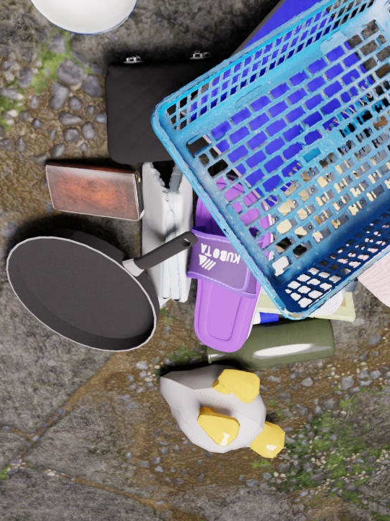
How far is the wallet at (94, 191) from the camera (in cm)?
86.6
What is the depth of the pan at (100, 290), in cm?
90.4
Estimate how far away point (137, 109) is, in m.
0.751
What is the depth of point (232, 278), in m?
0.856
